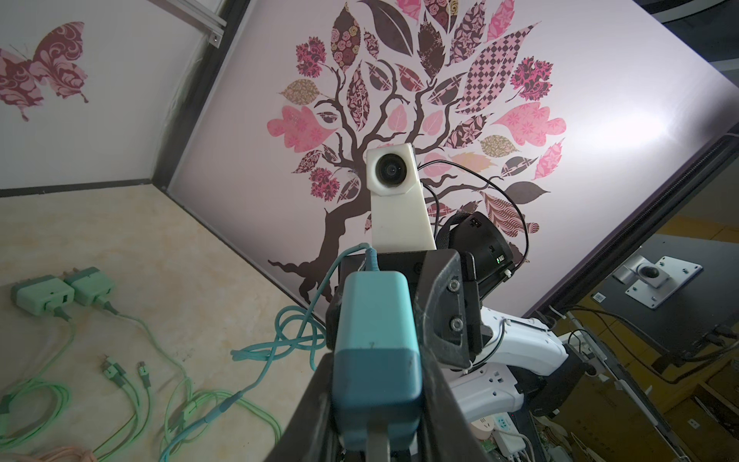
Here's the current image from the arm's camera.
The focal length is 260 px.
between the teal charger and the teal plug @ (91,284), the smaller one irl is the teal charger.
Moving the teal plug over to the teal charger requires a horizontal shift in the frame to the right.
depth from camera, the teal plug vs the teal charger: farther
